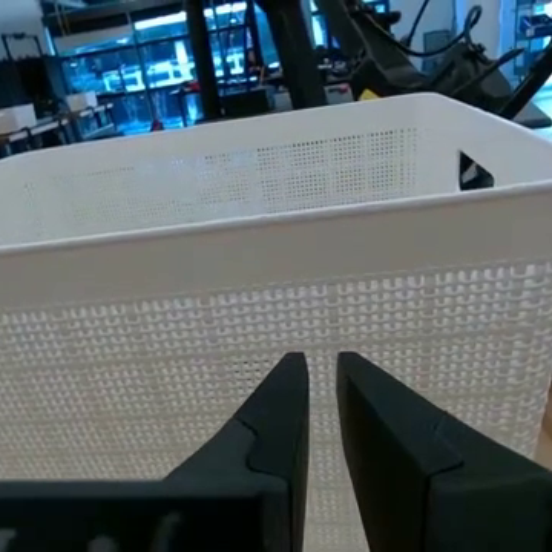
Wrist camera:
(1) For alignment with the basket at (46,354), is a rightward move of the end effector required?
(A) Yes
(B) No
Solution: (B) No
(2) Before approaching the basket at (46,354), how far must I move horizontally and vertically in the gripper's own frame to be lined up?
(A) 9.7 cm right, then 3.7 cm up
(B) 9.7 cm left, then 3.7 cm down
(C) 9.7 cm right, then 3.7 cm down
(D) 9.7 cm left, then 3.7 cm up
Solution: (B) 9.7 cm left, then 3.7 cm down
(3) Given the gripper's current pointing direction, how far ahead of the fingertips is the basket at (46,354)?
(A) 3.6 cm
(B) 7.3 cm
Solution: (B) 7.3 cm
